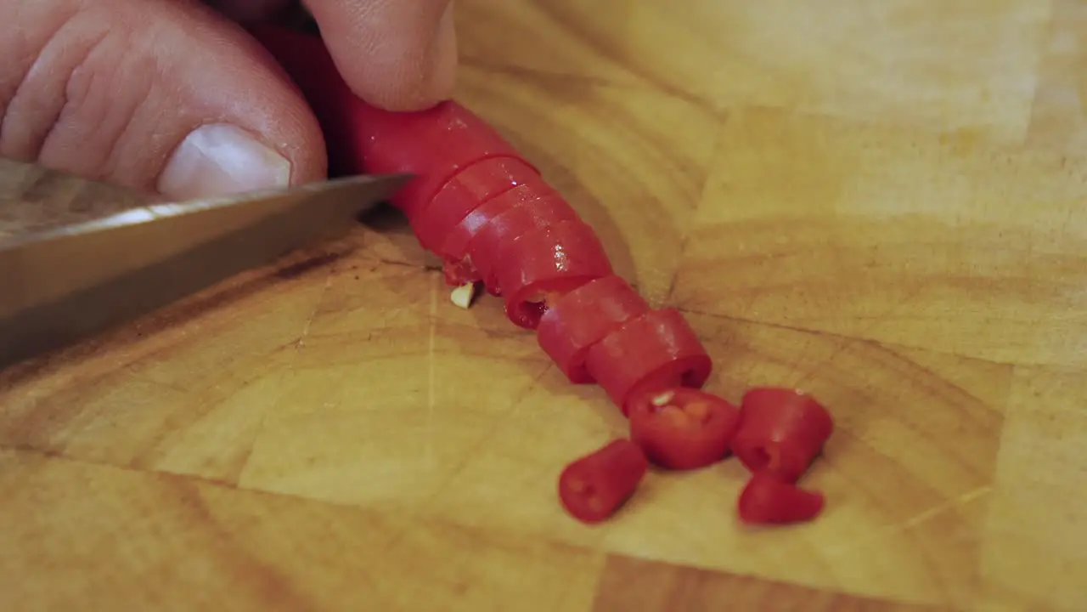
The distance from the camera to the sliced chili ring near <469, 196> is 18.2 centimeters.
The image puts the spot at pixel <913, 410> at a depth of 17.0 centimeters.
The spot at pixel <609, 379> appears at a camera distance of 17.0 centimeters.
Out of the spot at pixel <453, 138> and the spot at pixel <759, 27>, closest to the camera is the spot at pixel <453, 138>.
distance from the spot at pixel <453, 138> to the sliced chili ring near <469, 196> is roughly 0.8 centimeters
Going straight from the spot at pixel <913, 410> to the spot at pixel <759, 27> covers 6.7 centimeters.
